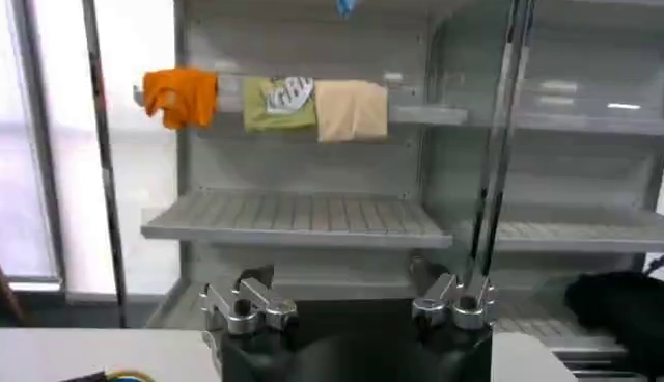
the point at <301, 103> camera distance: 90.8 centimetres.
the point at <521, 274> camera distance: 145.4 centimetres.
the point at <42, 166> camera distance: 151.9 centimetres.
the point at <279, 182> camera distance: 135.4 centimetres.
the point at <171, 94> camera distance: 87.0 centimetres.
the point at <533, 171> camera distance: 138.7 centimetres.
